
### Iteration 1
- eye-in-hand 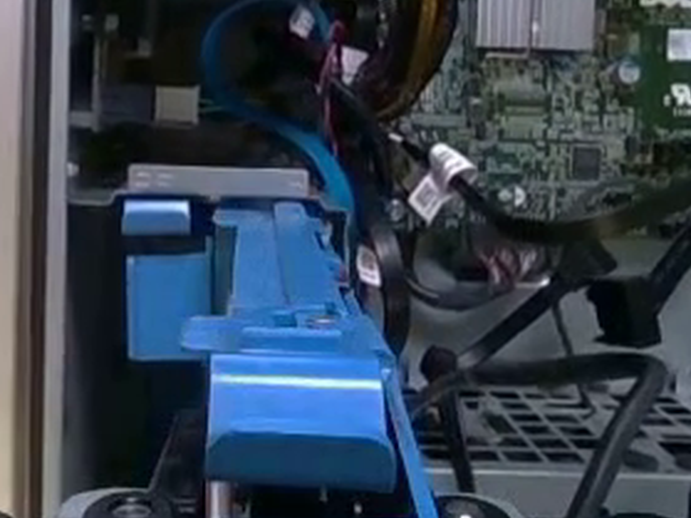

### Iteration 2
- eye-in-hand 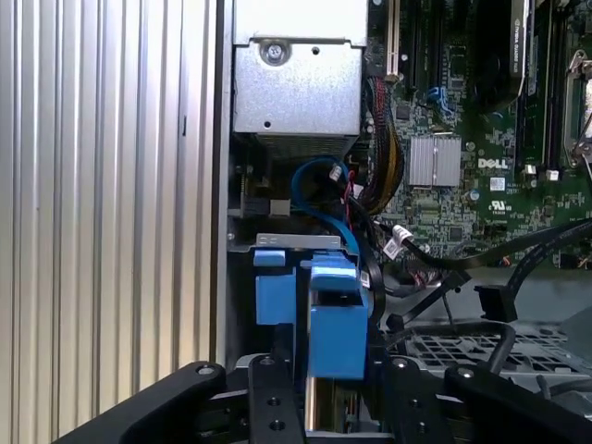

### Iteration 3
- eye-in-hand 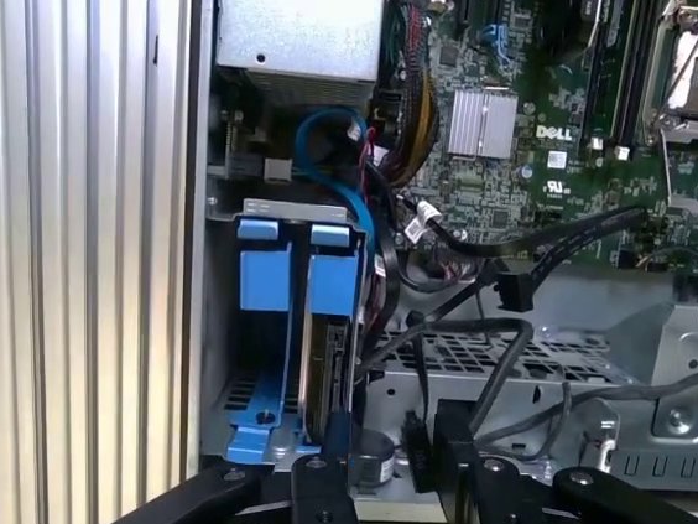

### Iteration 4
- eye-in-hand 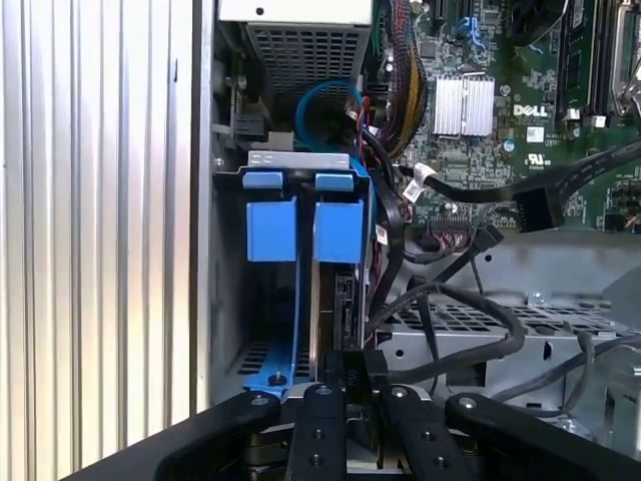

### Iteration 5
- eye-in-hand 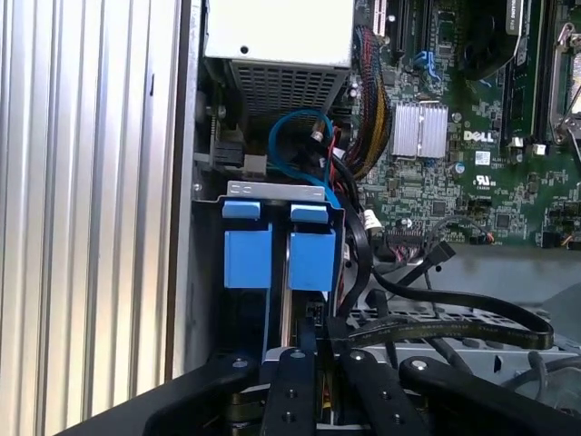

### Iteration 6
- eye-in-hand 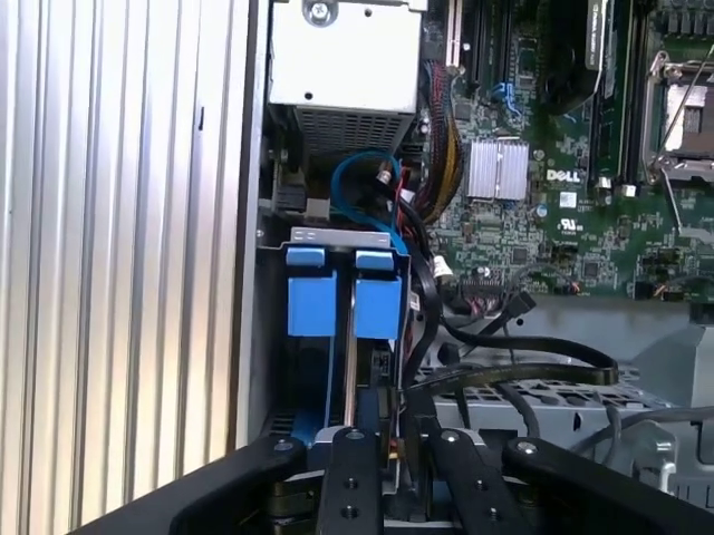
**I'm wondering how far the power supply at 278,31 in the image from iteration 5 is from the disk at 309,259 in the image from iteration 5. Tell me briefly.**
Straight line: 9.9 centimetres.

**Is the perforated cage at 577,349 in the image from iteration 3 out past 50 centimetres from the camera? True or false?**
false

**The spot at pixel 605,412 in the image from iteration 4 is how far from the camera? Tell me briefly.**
20.1 centimetres from the camera.

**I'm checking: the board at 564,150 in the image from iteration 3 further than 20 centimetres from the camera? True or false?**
true

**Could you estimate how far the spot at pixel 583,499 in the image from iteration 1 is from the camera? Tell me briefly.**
Approximately 20.6 centimetres.

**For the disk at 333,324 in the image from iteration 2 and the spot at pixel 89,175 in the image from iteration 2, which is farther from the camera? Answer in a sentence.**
That's the spot at pixel 89,175 in the image from iteration 2.

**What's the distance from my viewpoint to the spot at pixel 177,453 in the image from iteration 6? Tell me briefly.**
Roughly 35.0 centimetres from the viewpoint.

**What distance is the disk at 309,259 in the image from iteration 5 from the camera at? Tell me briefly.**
Roughly 16.3 centimetres.

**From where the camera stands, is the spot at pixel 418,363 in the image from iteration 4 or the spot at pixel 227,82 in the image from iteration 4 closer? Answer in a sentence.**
The spot at pixel 227,82 in the image from iteration 4 is closer to the camera.

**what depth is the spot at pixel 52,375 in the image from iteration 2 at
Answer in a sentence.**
I'd say 35.4 centimetres.

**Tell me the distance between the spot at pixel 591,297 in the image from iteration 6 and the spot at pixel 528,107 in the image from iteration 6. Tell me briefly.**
15.7 centimetres

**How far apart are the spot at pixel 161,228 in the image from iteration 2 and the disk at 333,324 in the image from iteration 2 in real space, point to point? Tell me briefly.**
Roughly 26.2 centimetres.

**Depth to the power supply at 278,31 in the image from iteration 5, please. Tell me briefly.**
Depth: 14.9 centimetres.

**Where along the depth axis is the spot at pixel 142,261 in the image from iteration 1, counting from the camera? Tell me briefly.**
Roughly 23.6 centimetres from the viewpoint.

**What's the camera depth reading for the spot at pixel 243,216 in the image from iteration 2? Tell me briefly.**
About 20.4 centimetres.

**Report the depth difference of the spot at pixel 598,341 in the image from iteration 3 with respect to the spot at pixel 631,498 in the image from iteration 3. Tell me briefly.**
by 28.5 centimetres

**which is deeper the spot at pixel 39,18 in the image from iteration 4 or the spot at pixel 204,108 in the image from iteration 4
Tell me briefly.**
the spot at pixel 39,18 in the image from iteration 4

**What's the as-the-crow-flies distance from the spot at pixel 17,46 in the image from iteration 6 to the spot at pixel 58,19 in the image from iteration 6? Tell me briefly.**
3.7 centimetres

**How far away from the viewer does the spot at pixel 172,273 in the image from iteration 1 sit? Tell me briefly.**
Looks like 23.7 centimetres.

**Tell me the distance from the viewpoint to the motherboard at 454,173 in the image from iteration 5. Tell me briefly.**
30.1 centimetres.

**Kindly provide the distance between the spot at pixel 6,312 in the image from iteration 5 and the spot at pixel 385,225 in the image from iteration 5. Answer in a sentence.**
They're about 33.4 centimetres apart.

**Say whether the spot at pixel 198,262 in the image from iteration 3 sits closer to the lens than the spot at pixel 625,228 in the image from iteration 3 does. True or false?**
true

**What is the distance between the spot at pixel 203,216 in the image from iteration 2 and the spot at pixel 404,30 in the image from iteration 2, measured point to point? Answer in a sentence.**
It's about 24.4 centimetres.

